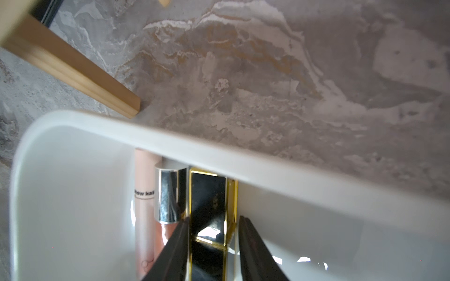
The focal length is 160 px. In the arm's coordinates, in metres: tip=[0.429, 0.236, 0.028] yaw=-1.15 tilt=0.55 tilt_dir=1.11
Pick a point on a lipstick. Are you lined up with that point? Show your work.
Lipstick: pixel (209, 195)
Where the gripper would land: (224, 229)
Error right in the image ≈ -0.005 m
Error up in the image ≈ 0.024 m
Image right, in the arm's axes = (cos(yaw), sin(yaw)) = (cos(-1.15), sin(-1.15)) = (0.408, -0.913)
Image up, in the arm's axes = (-sin(yaw), cos(yaw)) = (0.913, 0.408)
Move = error right × image right + error up × image up = -0.005 × (0.408, -0.913) + 0.024 × (0.913, 0.408) = (0.020, 0.014) m
Target = tip + move = (0.429, 0.236) + (0.020, 0.014) = (0.449, 0.250) m
Distance to move = √(0.020² + 0.014²) = 0.024 m
Lined up (within 0.02 m)? 0.024 ≥ 0.02, so no
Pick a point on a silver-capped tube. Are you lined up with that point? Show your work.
Silver-capped tube: pixel (169, 195)
Where the gripper would land: (224, 229)
Error right in the image ≈ -0.032 m
Error up in the image ≈ 0.019 m
Image right, in the arm's axes = (cos(yaw), sin(yaw)) = (cos(-1.15), sin(-1.15)) = (0.408, -0.913)
Image up, in the arm's axes = (-sin(yaw), cos(yaw)) = (0.913, 0.408)
Move = error right × image right + error up × image up = -0.032 × (0.408, -0.913) + 0.019 × (0.913, 0.408) = (0.004, 0.037) m
Target = tip + move = (0.429, 0.236) + (0.004, 0.037) = (0.433, 0.273) m
Distance to move = √(0.004² + 0.037²) = 0.037 m
Lined up (within 0.02 m)? 0.037 ≥ 0.02, so no
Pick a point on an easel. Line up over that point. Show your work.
Easel: pixel (72, 70)
Where the gripper would land: (224, 229)
Error right in the image ≈ -0.071 m
Error up in the image ≈ 0.083 m
Image right, in the arm's axes = (cos(yaw), sin(yaw)) = (cos(-1.15), sin(-1.15)) = (0.408, -0.913)
Image up, in the arm's axes = (-sin(yaw), cos(yaw)) = (0.913, 0.408)
Move = error right × image right + error up × image up = -0.071 × (0.408, -0.913) + 0.083 × (0.913, 0.408) = (0.047, 0.099) m
Target = tip + move = (0.429, 0.236) + (0.047, 0.099) = (0.476, 0.335) m
Distance to move = √(0.047² + 0.099²) = 0.110 m
Lined up already (within 0.02 m)? 0.110 ≥ 0.02, so no
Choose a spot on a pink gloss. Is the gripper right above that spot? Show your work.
Pink gloss: pixel (144, 184)
Where the gripper would land: (224, 229)
Error right in the image ≈ -0.054 m
Error up in the image ≈ 0.021 m
Image right, in the arm's axes = (cos(yaw), sin(yaw)) = (cos(-1.15), sin(-1.15)) = (0.408, -0.913)
Image up, in the arm's axes = (-sin(yaw), cos(yaw)) = (0.913, 0.408)
Move = error right × image right + error up × image up = -0.054 × (0.408, -0.913) + 0.021 × (0.913, 0.408) = (-0.003, 0.058) m
Target = tip + move = (0.429, 0.236) + (-0.003, 0.058) = (0.426, 0.294) m
Distance to move = √((-0.003)² + 0.058²) = 0.058 m
Lined up (within 0.02 m)? 0.058 ≥ 0.02, so no
